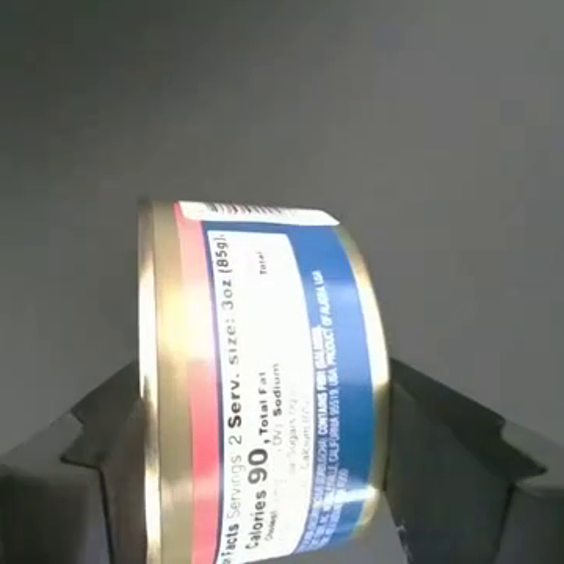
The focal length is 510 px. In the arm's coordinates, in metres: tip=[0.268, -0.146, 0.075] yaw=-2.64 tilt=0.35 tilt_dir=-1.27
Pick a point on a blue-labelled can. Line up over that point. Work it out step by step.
Blue-labelled can: at (256, 384)
Where the gripper would land: (274, 371)
Error right in the image: about -0.007 m
Error up in the image: about 0.003 m
Image right, in the arm's axes = (cos(yaw), sin(yaw)) = (cos(-2.64), sin(-2.64)) = (-0.877, -0.481)
Image up, in the arm's axes = (-sin(yaw), cos(yaw)) = (0.481, -0.877)
Move = error right * image right + error up * image up = -0.007 * (-0.877, -0.481) + 0.003 * (0.481, -0.877) = (0.008, 0.001) m
Goal = tip + move = (0.268, -0.146) + (0.008, 0.001) = (0.276, -0.145) m
Length of the move = sqrt(0.008^2 + 0.001^2) = 0.008 m
Lined up before the move (within 0.02 m)? 0.008 < 0.02, so yes
